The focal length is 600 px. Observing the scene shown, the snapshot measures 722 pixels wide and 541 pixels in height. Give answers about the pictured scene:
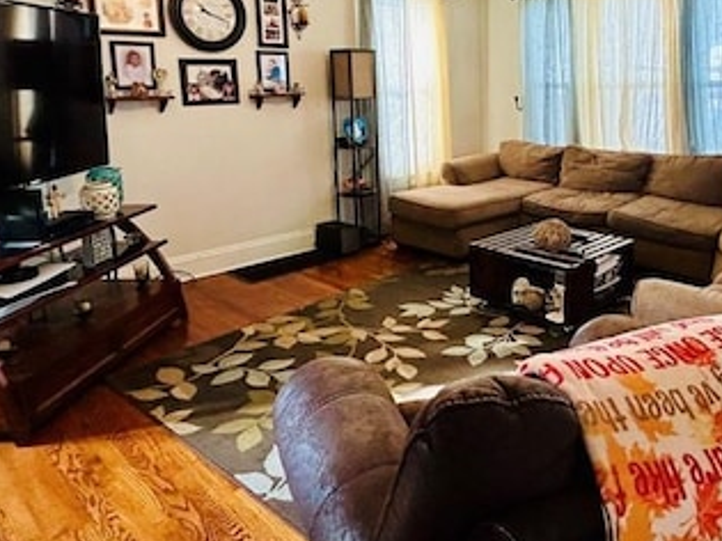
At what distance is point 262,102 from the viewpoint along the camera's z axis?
4.39m

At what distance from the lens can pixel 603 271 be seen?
120 inches

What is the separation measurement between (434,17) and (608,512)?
491 cm

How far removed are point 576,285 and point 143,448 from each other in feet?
6.29

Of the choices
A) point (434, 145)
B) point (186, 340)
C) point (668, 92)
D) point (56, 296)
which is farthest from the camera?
point (434, 145)

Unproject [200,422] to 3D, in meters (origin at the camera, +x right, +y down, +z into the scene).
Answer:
(-0.56, 0.55, 2.61)

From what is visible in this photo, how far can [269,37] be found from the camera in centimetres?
429

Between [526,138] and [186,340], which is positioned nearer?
[186,340]

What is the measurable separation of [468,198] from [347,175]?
45.1 inches

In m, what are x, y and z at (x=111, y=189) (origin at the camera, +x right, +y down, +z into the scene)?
(-1.14, -0.43, 3.17)

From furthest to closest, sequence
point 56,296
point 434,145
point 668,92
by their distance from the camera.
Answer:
point 434,145
point 668,92
point 56,296

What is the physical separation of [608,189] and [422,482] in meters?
3.89

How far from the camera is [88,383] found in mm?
2919

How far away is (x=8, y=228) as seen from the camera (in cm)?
281

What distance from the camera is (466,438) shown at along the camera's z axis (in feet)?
2.57

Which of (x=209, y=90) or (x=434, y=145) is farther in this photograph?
(x=434, y=145)

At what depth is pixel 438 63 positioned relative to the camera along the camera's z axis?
200 inches

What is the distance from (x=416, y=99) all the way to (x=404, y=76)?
23cm

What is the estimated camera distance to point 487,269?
10.7 feet

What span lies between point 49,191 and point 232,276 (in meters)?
1.45

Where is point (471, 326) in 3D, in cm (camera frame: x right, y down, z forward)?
(60, 27, 316)

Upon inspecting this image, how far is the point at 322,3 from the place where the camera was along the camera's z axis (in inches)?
175

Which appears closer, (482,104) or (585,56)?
(585,56)
